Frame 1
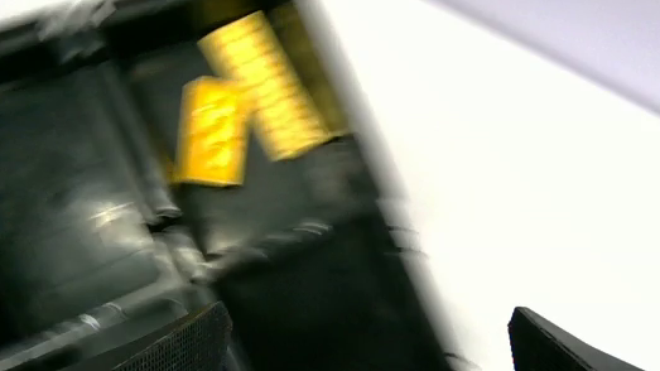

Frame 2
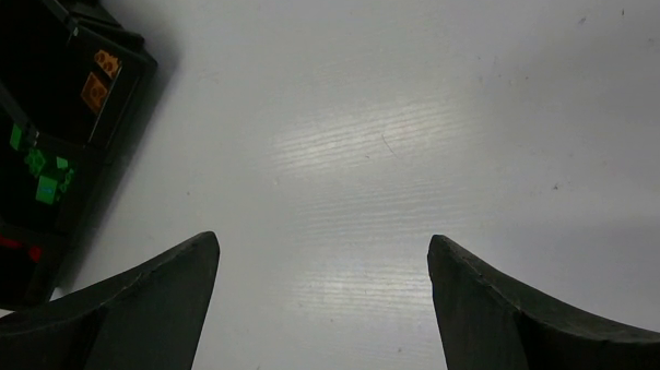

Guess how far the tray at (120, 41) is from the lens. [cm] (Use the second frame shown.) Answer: Depth: 40.0cm.
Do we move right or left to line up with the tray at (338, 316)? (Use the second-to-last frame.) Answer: It's left for the tray at (338, 316).
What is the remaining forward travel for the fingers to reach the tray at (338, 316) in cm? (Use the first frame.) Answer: 11.9cm or so.
